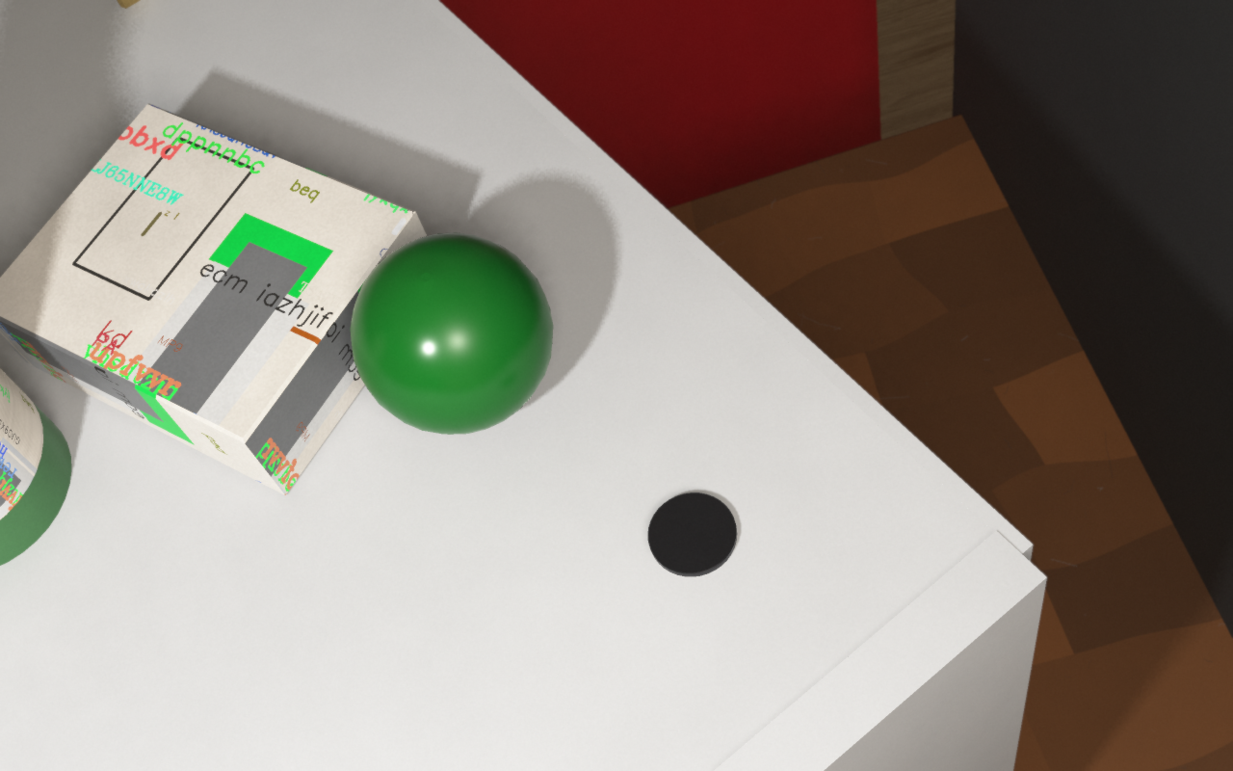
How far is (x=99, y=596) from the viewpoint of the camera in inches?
14.52

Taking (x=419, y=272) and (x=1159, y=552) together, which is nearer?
(x=419, y=272)

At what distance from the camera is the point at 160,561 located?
0.371m

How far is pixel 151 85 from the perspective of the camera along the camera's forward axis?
451 millimetres

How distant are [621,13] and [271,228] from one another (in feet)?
1.940

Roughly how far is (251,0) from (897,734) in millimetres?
282

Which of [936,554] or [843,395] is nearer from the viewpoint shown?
[936,554]

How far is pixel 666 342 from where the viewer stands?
378 mm

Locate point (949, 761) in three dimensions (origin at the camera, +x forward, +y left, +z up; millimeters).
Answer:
(390, -83, -94)

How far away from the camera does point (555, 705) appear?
0.336 m

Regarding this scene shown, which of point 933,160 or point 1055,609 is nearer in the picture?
point 1055,609

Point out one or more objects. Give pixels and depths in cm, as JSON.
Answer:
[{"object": "coin", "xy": [692, 534], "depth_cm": 34.9}]

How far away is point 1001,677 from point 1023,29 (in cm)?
37.0

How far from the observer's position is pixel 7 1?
1.575 feet

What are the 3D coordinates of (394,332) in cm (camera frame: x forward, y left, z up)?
(34.0, 4.8, 1.2)

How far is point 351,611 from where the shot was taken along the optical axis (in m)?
0.356

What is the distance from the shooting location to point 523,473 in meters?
0.366
